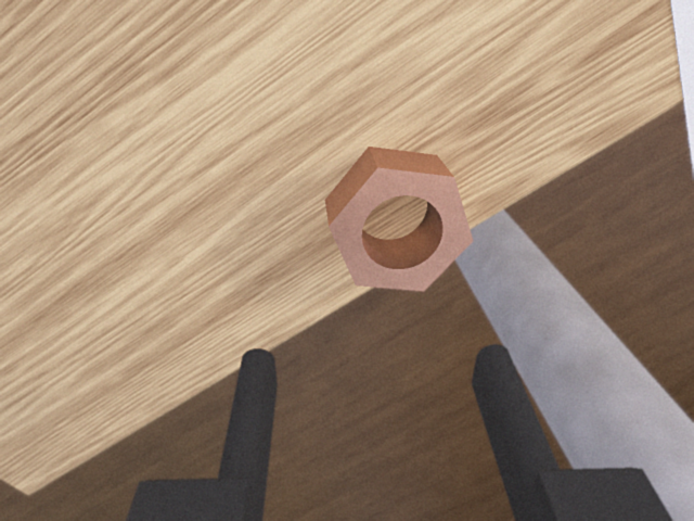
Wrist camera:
If I'm looking through this camera, how far away is the nut near (410,250)?
Options: 0.308 m | 0.167 m
Answer: 0.167 m
Tell me whether point (429,166) is closer to the camera than point (283,386).
Options: Yes | No
Answer: Yes
How far from the camera would you say point (8,411) is?
Options: 0.302 m | 0.197 m
Answer: 0.197 m
Estimate the depth separation of point (647,183) relative to point (214,213).
Options: 0.327 m | 0.474 m | 0.686 m
Answer: 0.686 m
At what distance from the camera does point (371,13) appear?
Options: 0.092 m | 0.327 m | 0.141 m | 0.214 m
Answer: 0.141 m
Compute the depth of point (93,10) in camera coordinates.
Options: 0.280 m | 0.134 m
Answer: 0.134 m
Find the distance between point (429,166) and the nut near (410,250).
Options: 0.030 m | 0.014 m
Answer: 0.030 m
